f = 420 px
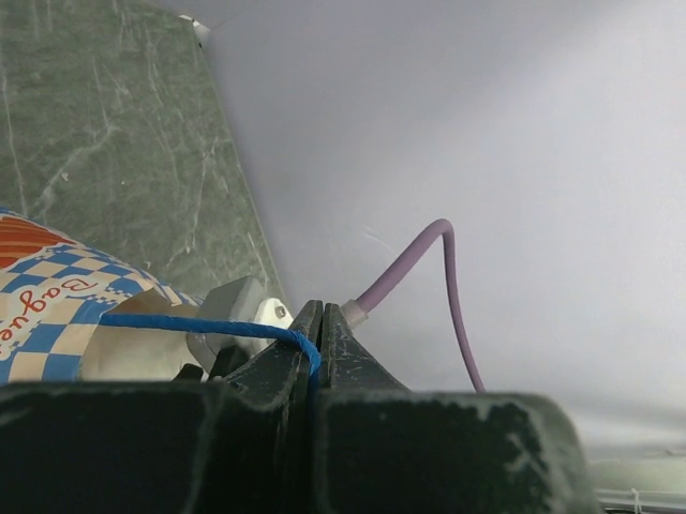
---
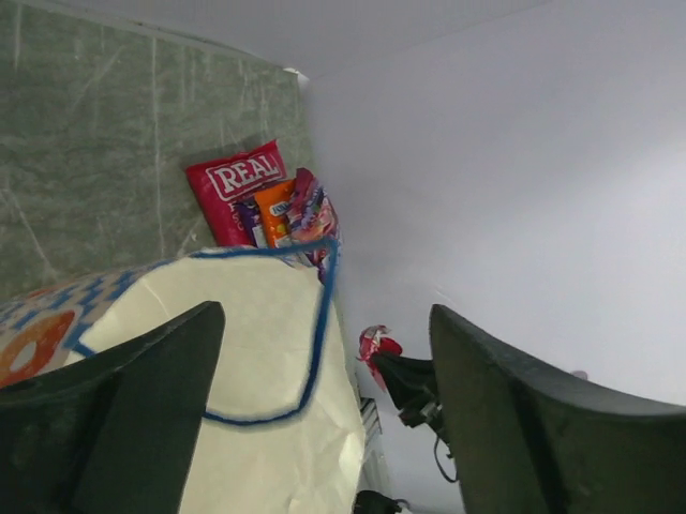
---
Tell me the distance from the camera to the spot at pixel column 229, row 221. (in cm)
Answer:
About 55.9 cm
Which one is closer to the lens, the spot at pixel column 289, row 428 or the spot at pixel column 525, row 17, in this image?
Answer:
The spot at pixel column 289, row 428
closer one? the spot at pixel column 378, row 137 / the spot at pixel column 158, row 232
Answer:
The spot at pixel column 158, row 232
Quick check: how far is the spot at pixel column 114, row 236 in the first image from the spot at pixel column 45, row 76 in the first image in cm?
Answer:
About 20.3 cm
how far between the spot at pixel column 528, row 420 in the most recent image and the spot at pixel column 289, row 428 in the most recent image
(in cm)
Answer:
About 32.2 cm
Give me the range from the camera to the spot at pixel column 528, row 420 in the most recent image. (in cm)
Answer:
About 6.8 cm
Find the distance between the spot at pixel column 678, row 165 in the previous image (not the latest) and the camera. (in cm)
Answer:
About 58.9 cm
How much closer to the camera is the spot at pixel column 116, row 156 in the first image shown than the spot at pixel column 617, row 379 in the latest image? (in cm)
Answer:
17.4 cm
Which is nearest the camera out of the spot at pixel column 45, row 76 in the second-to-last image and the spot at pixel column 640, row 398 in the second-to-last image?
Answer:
The spot at pixel column 45, row 76 in the second-to-last image
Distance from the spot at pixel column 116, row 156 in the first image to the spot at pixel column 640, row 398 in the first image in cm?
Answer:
About 92.9 cm
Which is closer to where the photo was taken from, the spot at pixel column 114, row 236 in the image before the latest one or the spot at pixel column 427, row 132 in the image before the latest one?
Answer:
The spot at pixel column 114, row 236 in the image before the latest one
